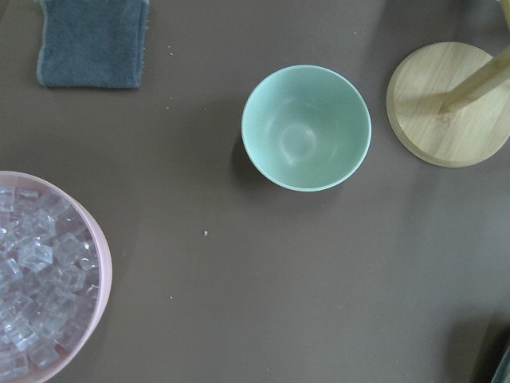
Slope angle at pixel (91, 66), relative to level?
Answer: roughly 5°
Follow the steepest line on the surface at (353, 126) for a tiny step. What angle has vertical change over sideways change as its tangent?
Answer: roughly 59°
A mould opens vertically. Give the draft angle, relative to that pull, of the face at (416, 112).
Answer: roughly 89°
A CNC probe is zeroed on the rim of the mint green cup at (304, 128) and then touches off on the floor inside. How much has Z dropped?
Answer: roughly 1.9 inches
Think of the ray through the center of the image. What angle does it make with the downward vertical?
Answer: roughly 7°
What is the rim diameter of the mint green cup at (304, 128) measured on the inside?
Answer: roughly 4.9 inches
